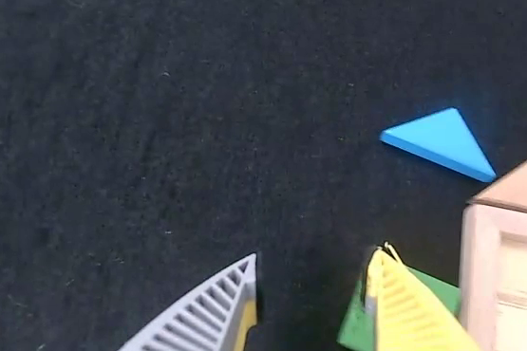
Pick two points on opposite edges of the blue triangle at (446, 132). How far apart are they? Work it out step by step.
True span: about 2.4 cm
Edges: (435, 162), (456, 109)
Span in pixels = sqrt((456 - 435)^2 + (162 - 109)^2) = 57 px
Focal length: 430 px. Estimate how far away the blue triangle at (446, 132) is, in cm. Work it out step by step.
Distance from the camera = focal length * true span / span in pixels = 430 * 2.4 / 57 = 18.1 cm
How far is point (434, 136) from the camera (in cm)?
17.4
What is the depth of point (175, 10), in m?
0.19
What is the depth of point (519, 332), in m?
0.16
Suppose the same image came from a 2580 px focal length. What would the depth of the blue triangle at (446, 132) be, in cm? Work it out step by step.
Distance from the camera = focal length * true span / span in pixels = 2580 * 2.4 / 57 = 108.6 cm
